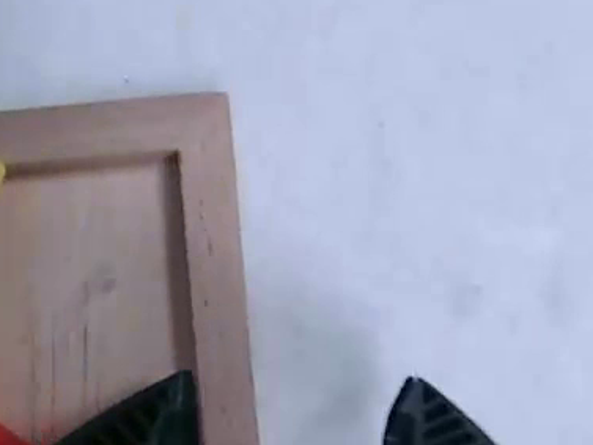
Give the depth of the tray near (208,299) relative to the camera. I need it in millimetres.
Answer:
132
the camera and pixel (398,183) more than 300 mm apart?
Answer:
No
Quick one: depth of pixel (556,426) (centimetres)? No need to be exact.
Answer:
14
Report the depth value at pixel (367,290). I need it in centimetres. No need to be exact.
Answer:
14
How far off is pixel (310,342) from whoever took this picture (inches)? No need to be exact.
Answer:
5
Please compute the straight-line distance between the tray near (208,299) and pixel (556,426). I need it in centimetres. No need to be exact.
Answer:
7
